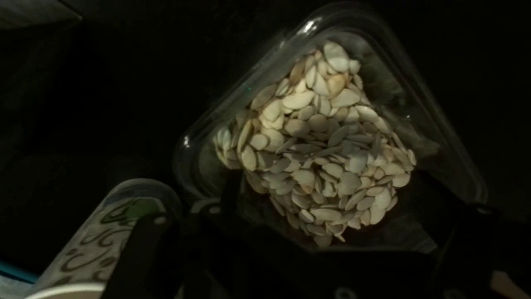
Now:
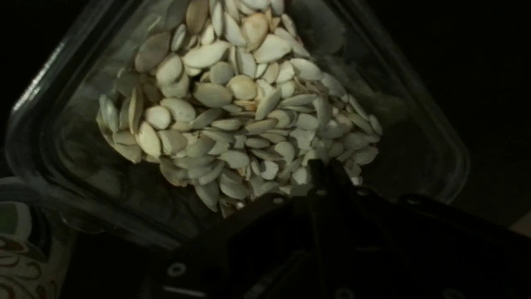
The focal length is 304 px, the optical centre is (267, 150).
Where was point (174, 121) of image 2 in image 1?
[268, 145]
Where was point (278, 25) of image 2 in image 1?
[350, 81]
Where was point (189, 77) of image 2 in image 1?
[284, 114]
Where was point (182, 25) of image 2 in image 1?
[286, 79]
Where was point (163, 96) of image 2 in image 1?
[263, 126]
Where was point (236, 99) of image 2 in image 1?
[313, 131]
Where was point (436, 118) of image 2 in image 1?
[464, 158]
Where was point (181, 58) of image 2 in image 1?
[280, 101]
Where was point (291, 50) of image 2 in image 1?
[359, 100]
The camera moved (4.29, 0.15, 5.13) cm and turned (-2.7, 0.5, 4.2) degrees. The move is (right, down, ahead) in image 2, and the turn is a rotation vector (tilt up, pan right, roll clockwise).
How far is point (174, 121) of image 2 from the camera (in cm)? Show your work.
Same point in image 1: (268, 145)
Lens distortion: small
Without the rotation = (268, 145) rotated by (2.7, -0.5, -4.2) degrees = (264, 131)
Shift in x = 264 - 174 = 90 px
Pixels from centre = 264 - 267 = -3 px
Depth = (focal length * move right - pixels from centre * move ahead) / shift = (304 * 4.29 - (-3) * 5.13) / 90 = (1304.16 - (-15.39)) / 90 = 1319.55 / 90 = 14.7 cm
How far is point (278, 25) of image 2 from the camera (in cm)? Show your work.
Same point in image 1: (350, 81)
Lens distortion: small
Without the rotation = (350, 81) rotated by (2.7, -0.5, -4.2) degrees = (342, 60)
Shift in x = 342 - 278 = 64 px
Pixels from centre = 342 - 267 = 75 px
Depth = (focal length * move right - pixels from centre * move ahead) / shift = (304 * 4.29 - 75 * 5.13) / 64 = (1304.16 - 384.75) / 64 = 919.41 / 64 = 14.4 cm
